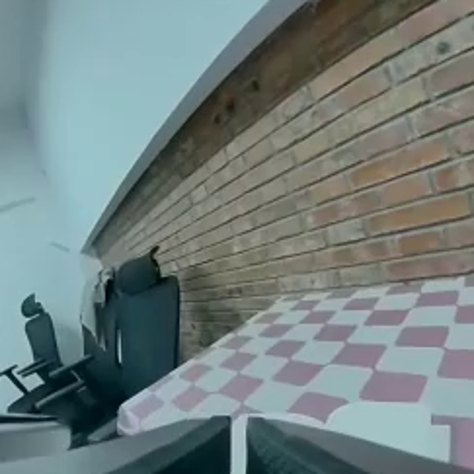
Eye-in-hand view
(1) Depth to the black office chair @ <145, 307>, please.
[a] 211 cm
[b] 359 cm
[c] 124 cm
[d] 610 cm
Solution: [c] 124 cm
